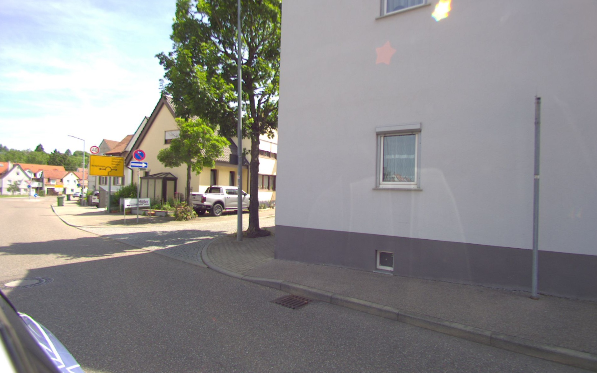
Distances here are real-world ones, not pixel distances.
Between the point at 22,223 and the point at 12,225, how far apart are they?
174 centimetres

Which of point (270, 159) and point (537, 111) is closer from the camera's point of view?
point (537, 111)

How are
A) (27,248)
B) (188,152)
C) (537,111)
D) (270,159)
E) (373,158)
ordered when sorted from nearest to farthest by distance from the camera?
(537,111), (373,158), (27,248), (188,152), (270,159)

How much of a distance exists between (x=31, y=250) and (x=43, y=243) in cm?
132

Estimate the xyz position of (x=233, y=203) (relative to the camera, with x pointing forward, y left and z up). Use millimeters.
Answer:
(20256, 3943, -1132)

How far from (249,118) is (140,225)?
8262 millimetres

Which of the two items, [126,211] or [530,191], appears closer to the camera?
[530,191]

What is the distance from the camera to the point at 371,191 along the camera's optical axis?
5.90 meters

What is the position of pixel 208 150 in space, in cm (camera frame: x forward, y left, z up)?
(1780, 491, 195)

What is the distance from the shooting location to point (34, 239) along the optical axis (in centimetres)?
935

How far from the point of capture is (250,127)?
1018cm

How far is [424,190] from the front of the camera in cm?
540

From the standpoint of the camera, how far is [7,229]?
463 inches

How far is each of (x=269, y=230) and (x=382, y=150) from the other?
5.47 metres

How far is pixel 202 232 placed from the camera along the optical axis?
11308 mm

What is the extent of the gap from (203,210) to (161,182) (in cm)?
381

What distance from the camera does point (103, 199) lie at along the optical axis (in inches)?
1136

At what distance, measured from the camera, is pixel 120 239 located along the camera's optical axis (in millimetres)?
9993

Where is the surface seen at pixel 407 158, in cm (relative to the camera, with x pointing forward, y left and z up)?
(589, -216, 50)

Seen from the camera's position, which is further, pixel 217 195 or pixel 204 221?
pixel 217 195

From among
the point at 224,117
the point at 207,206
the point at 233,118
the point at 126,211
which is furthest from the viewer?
the point at 126,211

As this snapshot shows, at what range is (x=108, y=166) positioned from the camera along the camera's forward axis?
23.4 metres

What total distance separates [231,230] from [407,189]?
685 cm
